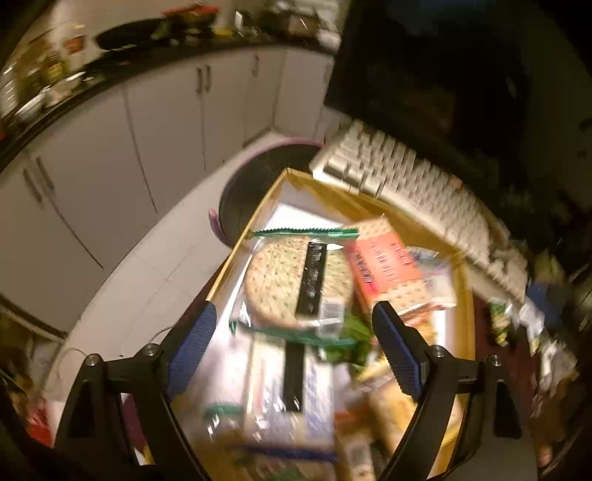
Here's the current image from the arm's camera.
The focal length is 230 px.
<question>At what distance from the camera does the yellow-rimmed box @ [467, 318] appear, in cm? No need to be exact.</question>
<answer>About 17 centimeters.</answer>
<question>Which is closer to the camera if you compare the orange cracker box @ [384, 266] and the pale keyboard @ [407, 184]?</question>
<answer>The orange cracker box.</answer>
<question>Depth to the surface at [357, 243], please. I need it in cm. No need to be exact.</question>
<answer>About 19 centimeters.</answer>
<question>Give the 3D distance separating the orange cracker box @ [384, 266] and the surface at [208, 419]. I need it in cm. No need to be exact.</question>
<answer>About 17 centimeters.</answer>
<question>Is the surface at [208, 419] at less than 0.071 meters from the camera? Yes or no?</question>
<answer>No.</answer>
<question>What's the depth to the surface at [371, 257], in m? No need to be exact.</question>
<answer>About 0.18 meters.</answer>
